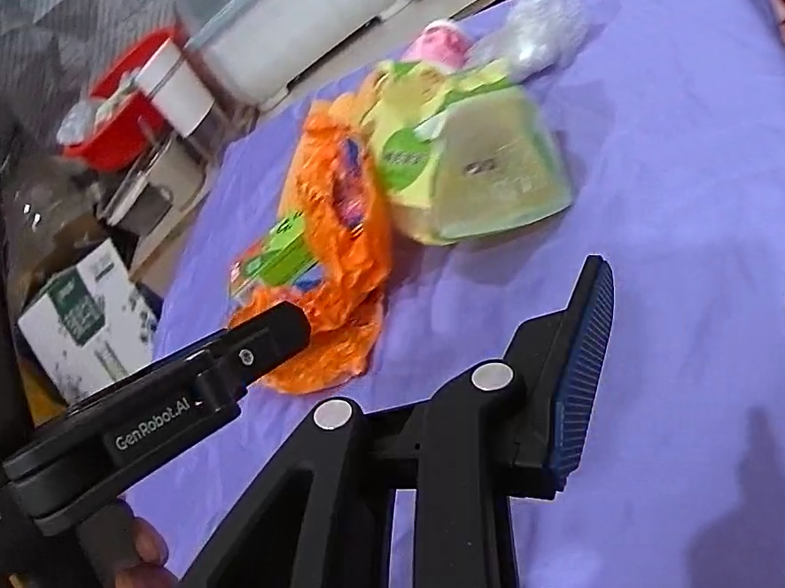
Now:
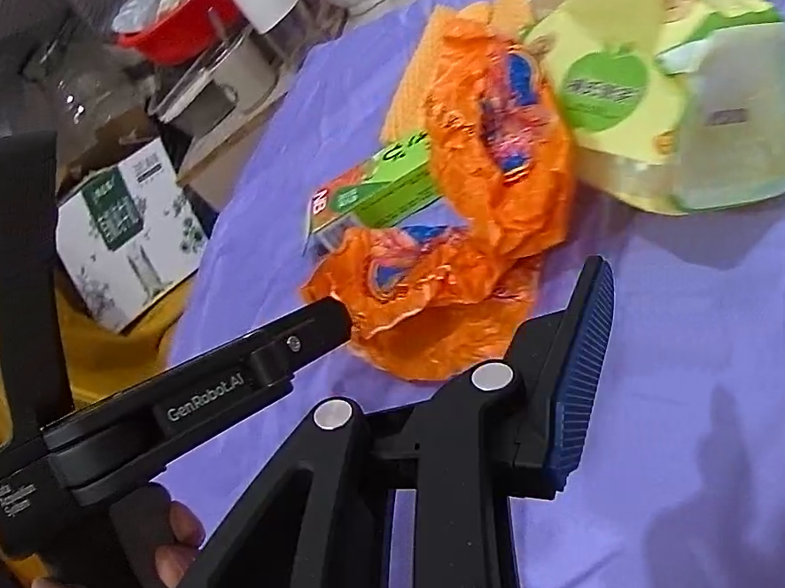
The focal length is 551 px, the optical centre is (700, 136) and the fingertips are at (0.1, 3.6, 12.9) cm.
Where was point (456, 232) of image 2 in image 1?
[327, 281]
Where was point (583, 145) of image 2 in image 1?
[394, 202]
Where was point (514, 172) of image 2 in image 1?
[357, 228]
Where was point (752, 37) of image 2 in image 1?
[489, 102]
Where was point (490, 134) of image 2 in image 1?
[339, 201]
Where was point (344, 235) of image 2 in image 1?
[252, 294]
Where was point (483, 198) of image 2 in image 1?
[334, 250]
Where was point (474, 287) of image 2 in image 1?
[334, 318]
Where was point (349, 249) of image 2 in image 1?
[256, 304]
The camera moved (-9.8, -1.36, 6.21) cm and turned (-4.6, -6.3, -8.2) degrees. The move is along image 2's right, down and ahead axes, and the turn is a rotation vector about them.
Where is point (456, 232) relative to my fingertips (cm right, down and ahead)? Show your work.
Same point in image 1: (327, 281)
Lens distortion: too large to triangulate
Estimated depth ~ 27.5 cm
Right of the camera ~ -13.2 cm
Down from the camera ~ 5.2 cm
Offset = (right, down, depth) - fingertips = (-13.2, 5.2, 27.5) - (0.1, 3.6, 12.9) = (-13.3, 1.6, 14.6) cm
Would the fingertips close on that exact spot? no
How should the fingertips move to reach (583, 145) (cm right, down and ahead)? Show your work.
Same point in image 1: (394, 202)
Lens distortion: too large to triangulate
Estimated depth ~ 24.7 cm
Right of the camera = (x - centre x) * depth / focal length = (583 - 700) * 24.7 / 551 = -5.2 cm
Down from the camera = (y - centre y) * depth / focal length = (145 - 136) * 24.7 / 551 = 0.4 cm
Offset = (right, down, depth) - fingertips = (-5.2, 0.4, 24.7) - (0.1, 3.6, 12.9) = (-5.3, -3.2, 11.8) cm
Would the fingertips close on that exact spot? no
